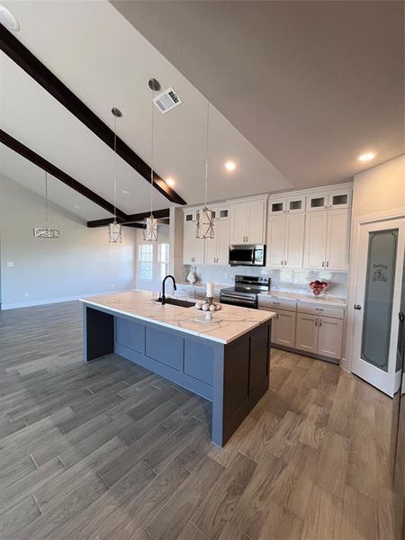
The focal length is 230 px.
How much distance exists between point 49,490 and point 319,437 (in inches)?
82.3

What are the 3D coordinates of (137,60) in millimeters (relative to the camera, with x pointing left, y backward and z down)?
(689, -2377, -2209)

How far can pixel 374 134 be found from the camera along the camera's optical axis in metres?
2.11

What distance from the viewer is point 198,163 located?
12.3 feet

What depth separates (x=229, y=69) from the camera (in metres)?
1.46

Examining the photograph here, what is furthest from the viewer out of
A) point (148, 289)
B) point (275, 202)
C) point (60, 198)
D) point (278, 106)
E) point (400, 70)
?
point (148, 289)

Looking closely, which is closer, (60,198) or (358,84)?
(358,84)

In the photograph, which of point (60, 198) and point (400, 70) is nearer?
point (400, 70)

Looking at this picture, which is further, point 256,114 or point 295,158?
point 295,158

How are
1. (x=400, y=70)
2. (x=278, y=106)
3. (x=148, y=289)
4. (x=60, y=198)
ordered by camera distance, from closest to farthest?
(x=400, y=70), (x=278, y=106), (x=60, y=198), (x=148, y=289)

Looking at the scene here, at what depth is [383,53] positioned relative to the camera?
1283 mm

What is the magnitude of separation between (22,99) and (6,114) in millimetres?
732

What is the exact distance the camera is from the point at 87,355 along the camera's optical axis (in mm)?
3256

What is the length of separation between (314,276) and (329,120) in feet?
9.12

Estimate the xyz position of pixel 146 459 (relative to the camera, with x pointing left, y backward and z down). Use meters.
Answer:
(0.43, -1.72, 1.45)

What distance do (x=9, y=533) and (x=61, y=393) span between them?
4.48 ft

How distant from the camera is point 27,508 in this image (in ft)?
4.48

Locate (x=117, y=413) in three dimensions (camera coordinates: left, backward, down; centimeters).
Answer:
(84, -221, 141)

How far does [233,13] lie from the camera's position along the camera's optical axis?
1138mm

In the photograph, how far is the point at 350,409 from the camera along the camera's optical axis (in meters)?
2.37

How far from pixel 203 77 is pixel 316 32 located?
700mm

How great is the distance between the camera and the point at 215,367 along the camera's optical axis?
187 centimetres

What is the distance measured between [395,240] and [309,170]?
4.42 feet
